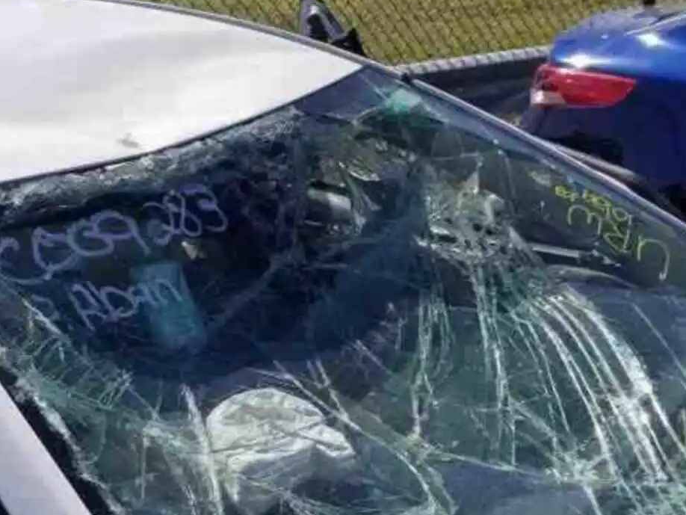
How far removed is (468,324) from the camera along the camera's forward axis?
2428 millimetres

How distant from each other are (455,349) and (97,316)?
578 millimetres

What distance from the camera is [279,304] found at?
2297mm

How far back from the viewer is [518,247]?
264 cm

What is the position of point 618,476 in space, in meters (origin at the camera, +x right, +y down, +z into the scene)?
(0.37, 0.29, 2.17)

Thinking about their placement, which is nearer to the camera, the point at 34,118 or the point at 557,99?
the point at 34,118

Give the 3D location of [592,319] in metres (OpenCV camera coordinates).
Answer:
(0.39, 0.10, 2.52)

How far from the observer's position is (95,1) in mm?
2846

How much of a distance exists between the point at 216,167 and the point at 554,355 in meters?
0.57

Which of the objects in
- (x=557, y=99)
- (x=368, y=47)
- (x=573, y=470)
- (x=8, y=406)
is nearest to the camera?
(x=8, y=406)

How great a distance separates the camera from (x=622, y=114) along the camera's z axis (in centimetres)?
509

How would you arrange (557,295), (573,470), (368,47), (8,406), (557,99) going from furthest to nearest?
1. (368,47)
2. (557,99)
3. (557,295)
4. (573,470)
5. (8,406)

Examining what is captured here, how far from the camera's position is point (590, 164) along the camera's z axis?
11.2 ft

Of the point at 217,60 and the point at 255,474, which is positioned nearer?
the point at 255,474

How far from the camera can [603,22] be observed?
565 centimetres

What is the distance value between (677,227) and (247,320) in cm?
95

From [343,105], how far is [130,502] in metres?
1.02

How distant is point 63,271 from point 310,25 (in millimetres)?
1949

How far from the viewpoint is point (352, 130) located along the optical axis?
2630 millimetres

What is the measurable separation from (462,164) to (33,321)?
1.02 metres

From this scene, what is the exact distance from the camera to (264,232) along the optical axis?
7.79ft

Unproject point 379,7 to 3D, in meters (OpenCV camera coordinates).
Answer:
(0.25, -1.76, 11.44)

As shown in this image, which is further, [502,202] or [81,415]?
[502,202]
